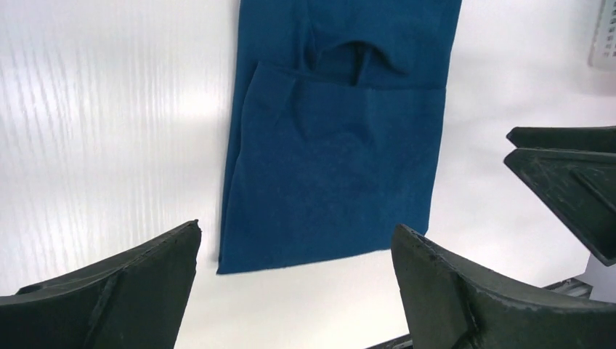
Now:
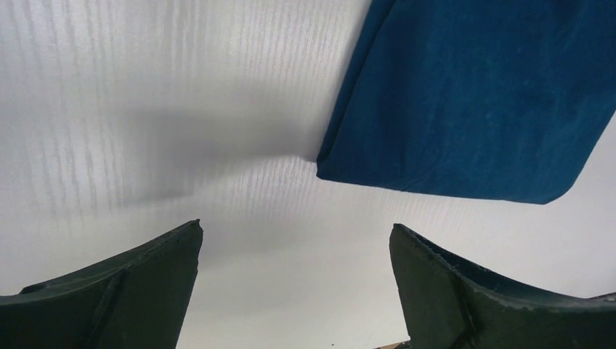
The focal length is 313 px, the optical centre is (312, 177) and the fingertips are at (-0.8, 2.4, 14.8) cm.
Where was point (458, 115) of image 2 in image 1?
[303, 216]
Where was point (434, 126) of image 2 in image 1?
[283, 229]
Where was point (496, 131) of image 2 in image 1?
[340, 215]
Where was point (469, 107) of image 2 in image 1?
[311, 207]
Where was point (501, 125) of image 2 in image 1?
[343, 210]
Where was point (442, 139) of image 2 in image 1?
[292, 234]
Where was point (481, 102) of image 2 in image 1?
[320, 200]
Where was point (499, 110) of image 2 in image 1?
[338, 200]
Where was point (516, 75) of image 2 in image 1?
[344, 177]
